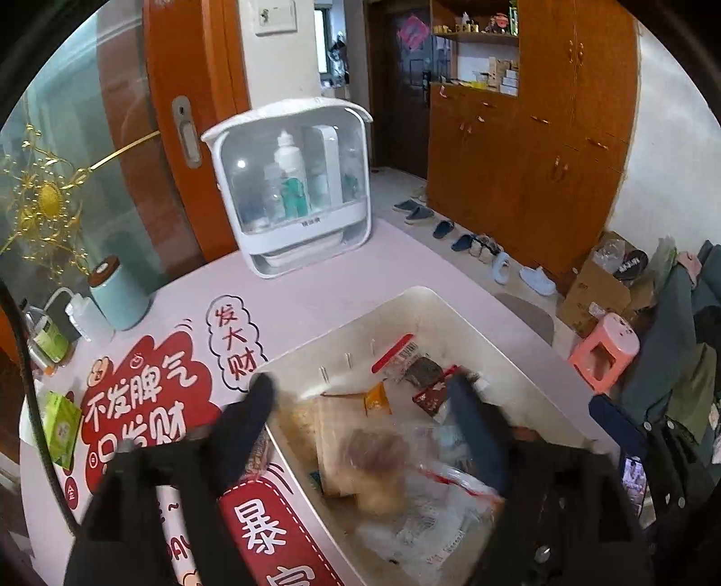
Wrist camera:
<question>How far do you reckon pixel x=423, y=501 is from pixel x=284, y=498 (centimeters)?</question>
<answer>16.7 centimeters.</answer>
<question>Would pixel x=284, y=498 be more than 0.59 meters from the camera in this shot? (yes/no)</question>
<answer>No.</answer>
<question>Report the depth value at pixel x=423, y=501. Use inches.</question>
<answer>7.1 inches.</answer>
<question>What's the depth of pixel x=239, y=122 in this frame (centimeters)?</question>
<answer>32.1 centimeters.</answer>
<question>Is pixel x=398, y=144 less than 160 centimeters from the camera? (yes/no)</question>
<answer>No.</answer>
